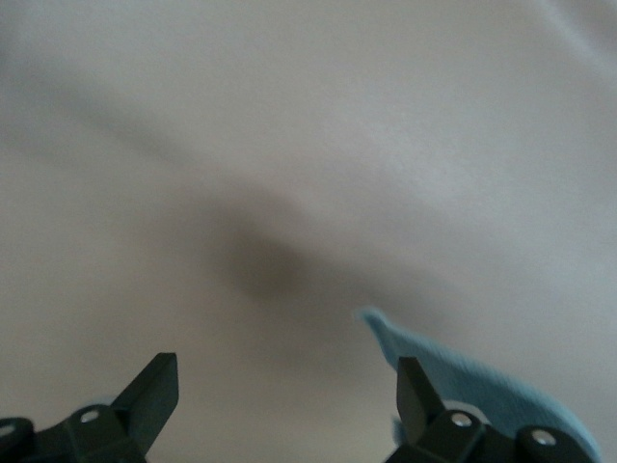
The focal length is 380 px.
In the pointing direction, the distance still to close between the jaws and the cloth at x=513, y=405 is 1.3 centimetres.
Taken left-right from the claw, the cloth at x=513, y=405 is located 10.8 centimetres to the right.
